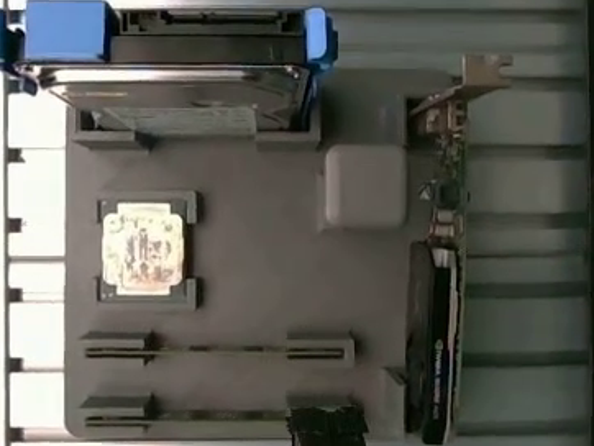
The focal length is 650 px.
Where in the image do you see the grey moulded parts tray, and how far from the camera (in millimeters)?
(255, 256), 360 millimeters

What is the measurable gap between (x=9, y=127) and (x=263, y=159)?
14.8 cm

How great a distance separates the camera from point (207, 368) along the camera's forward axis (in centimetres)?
35.9

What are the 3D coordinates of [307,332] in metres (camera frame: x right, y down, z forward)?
(0.006, 0.061, 0.361)

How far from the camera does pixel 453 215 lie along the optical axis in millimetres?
293

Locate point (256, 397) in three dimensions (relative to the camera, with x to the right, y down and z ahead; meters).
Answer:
(-0.022, 0.097, 0.360)

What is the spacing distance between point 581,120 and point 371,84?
4.89 inches

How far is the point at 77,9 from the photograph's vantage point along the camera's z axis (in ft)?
0.68

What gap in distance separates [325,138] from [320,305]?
93mm

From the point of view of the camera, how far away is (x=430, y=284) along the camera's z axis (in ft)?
0.95

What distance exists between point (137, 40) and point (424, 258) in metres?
0.16

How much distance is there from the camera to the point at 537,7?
0.37 meters

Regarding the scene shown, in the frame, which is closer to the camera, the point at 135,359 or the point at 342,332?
the point at 135,359

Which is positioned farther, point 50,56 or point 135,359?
point 135,359

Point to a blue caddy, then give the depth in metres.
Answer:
(173, 74), 0.216 metres

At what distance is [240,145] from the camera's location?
1.180 feet

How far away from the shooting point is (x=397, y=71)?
0.36 meters

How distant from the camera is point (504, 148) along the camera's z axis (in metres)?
0.38
